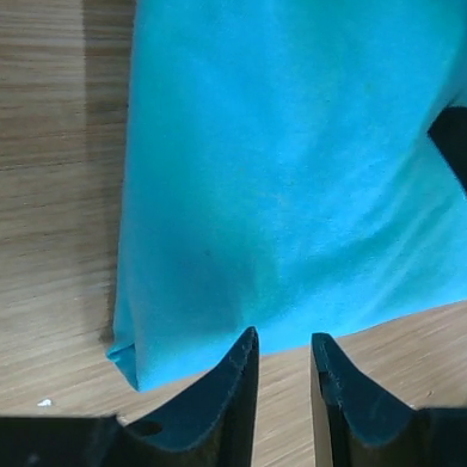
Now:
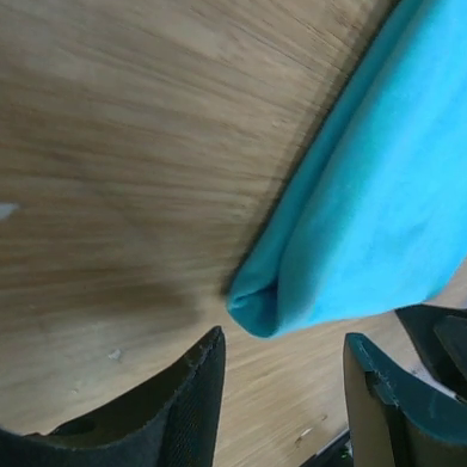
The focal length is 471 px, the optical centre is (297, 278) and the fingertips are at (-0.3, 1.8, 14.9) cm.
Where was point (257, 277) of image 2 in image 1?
[124, 335]
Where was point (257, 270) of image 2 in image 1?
[122, 329]
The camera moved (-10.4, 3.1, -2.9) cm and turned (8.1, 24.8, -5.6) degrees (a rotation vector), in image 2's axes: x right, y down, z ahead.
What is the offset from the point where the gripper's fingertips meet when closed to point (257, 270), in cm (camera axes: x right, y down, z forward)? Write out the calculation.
Same point in image 1: (122, 329)
Lens distortion: small
Corrected for the turn = (122, 329) rotated by (-8.1, -24.8, 5.6) degrees = (-199, 392)
Parallax in x = -199 - 257 = -456 px
Pixels from centre = -199 - 297 = -496 px
Depth = (focal length * move right - pixels from centre * move ahead) / parallax = (471 * (-10.4) - (-496) * (-2.9)) / (-456) = (-4898.4 - 1438.4) / (-456) = -6336.8 / (-456) = 13.9 cm
Right of the camera = (x - centre x) * depth / focal length = (257 - 297) * 13.9 / 471 = -1.2 cm
Down from the camera = (y - centre y) * depth / focal length = (270 - 278) * 13.9 / 471 = -0.2 cm
Offset = (right, down, depth) - fingertips = (-1.2, -0.2, 13.9) - (-0.3, 1.8, 14.9) = (-0.9, -2.0, -1.0) cm
Would closing now pinch that exact spot? no
